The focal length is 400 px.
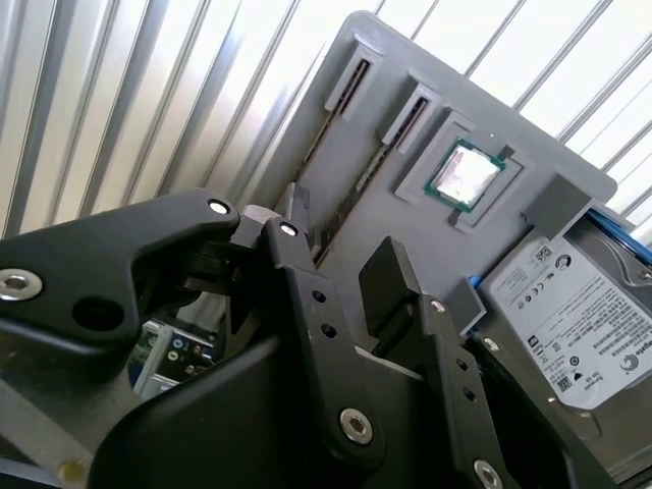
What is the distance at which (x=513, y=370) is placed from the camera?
108mm

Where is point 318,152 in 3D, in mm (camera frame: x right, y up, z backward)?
(-4, 55, -242)

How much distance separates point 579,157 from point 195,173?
0.242 m

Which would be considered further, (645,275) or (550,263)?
(550,263)

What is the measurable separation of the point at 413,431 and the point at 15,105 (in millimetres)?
279

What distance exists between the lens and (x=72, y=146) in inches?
9.71

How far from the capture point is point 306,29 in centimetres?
21.6

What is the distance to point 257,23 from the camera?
214mm

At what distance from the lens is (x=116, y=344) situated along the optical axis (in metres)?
0.059

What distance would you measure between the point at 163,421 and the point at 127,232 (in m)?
0.039

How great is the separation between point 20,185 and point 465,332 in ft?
1.014

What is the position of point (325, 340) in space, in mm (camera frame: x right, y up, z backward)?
(0, -18, -77)

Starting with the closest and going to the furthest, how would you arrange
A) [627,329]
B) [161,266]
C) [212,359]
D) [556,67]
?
[161,266], [627,329], [556,67], [212,359]

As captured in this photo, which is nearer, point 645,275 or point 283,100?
point 645,275

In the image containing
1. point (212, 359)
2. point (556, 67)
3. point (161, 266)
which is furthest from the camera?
point (212, 359)

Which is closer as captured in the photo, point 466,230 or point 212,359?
point 466,230

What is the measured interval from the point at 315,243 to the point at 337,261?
0.104 ft

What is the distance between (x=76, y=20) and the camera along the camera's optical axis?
0.697 ft

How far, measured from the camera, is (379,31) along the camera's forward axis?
210mm

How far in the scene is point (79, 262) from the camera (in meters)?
0.067

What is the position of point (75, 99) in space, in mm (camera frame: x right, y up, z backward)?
(-145, 84, -233)

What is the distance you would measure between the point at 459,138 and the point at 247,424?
0.695 ft

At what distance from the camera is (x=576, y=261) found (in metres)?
0.228
